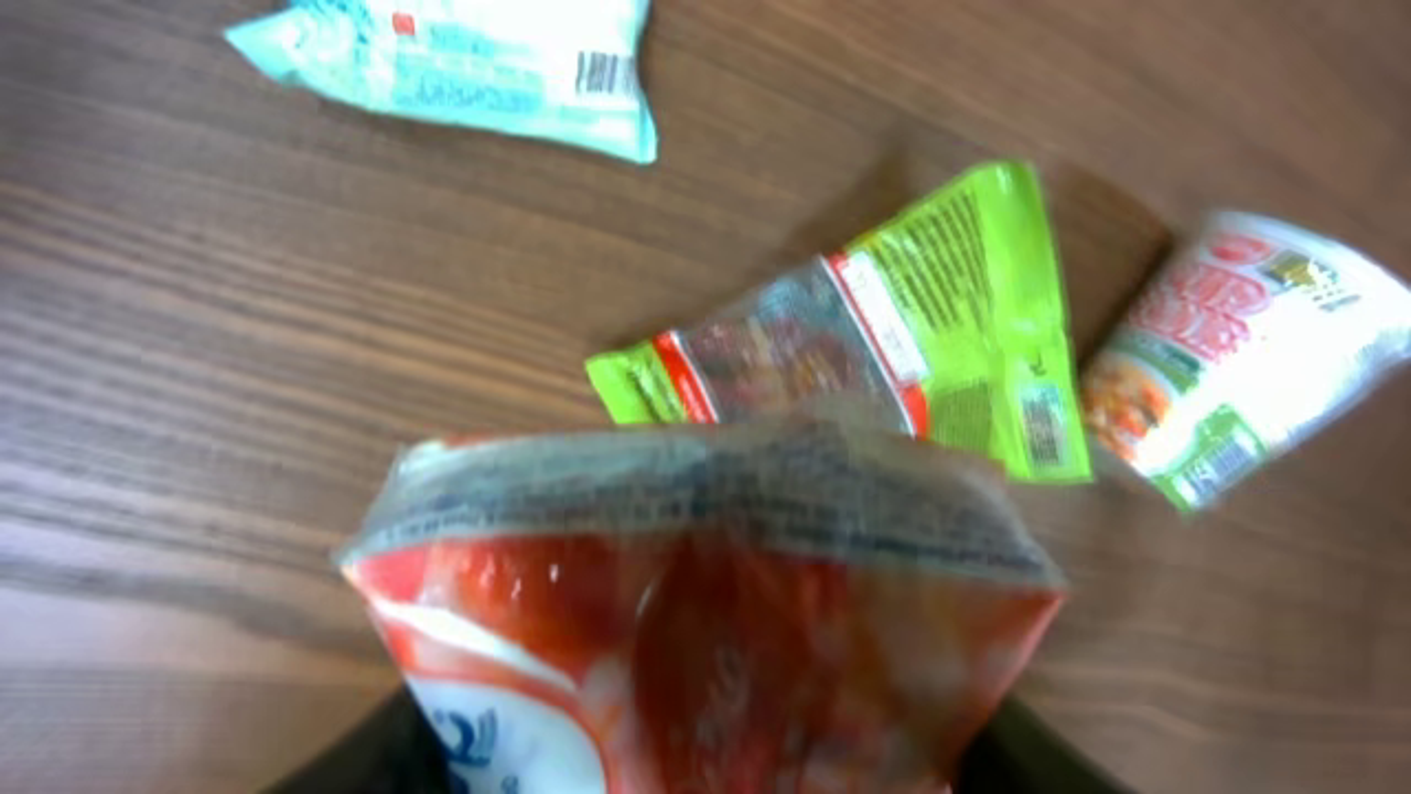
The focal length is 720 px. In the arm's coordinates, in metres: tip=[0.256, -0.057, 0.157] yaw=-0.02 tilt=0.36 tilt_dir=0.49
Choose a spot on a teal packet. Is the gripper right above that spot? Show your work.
Teal packet: pixel (516, 67)
Where the gripper would land: (549, 361)
Gap right in the picture ≈ -0.009 m
Gap up in the picture ≈ 0.091 m
Picture right, in the arm's axes = (cos(yaw), sin(yaw)) = (cos(-0.02), sin(-0.02)) = (1.000, -0.020)
Picture up, in the arm's axes = (-sin(yaw), cos(yaw)) = (0.020, 1.000)
Move = gap right · picture right + gap up · picture up = -0.009 · (1.000, -0.020) + 0.091 · (0.020, 1.000) = (-0.007, 0.091) m
Goal = tip + move = (0.256, -0.057) + (-0.007, 0.091) = (0.249, 0.034) m
Distance to move = √((-0.007)² + 0.091²) = 0.091 m
Lined up (within 0.02 m)? 0.091 ≥ 0.02, so no
